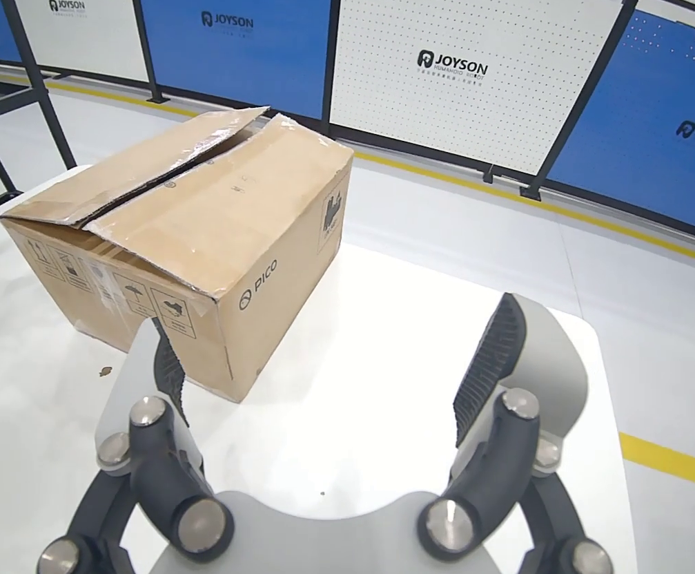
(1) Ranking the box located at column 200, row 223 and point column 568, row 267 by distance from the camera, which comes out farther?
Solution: point column 568, row 267
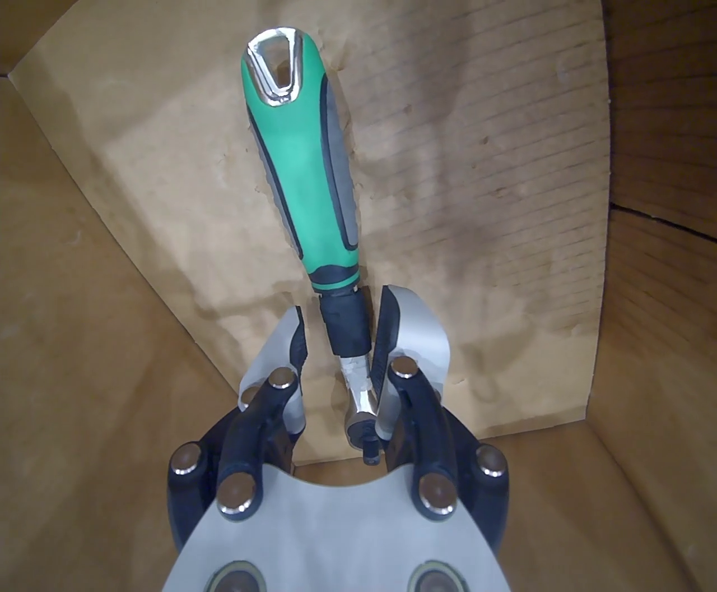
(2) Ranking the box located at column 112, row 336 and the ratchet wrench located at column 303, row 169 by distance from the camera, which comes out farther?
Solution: the box
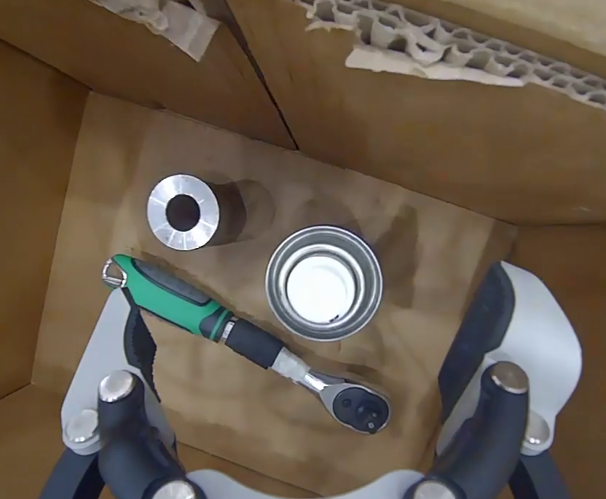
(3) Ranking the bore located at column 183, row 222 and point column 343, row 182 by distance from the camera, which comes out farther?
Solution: point column 343, row 182
